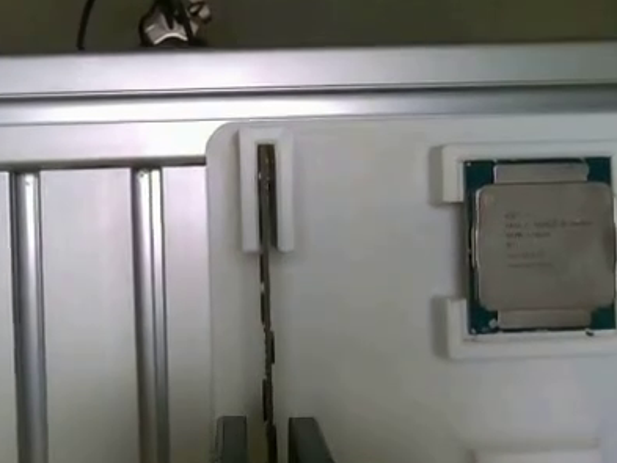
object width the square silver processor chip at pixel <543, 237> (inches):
1.6
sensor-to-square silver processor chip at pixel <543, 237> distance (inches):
7.2
